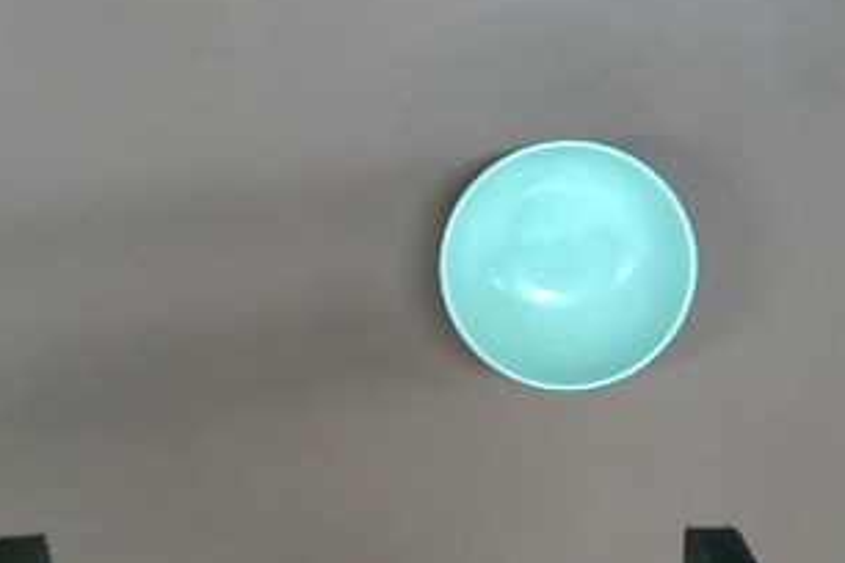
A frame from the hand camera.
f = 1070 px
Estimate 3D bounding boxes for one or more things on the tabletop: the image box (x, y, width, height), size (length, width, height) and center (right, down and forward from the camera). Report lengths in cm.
mint green bowl: [439, 141, 260, 251]; [13.6, 13.4, 2.5]; [8.0, -0.9, 60.2] cm

